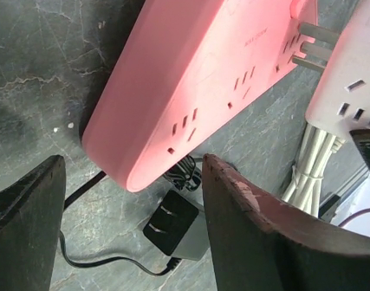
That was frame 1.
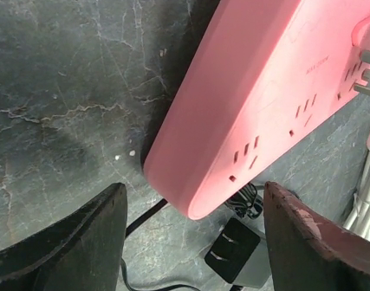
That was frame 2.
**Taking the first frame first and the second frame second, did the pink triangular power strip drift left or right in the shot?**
right

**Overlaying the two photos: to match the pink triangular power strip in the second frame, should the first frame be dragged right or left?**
right

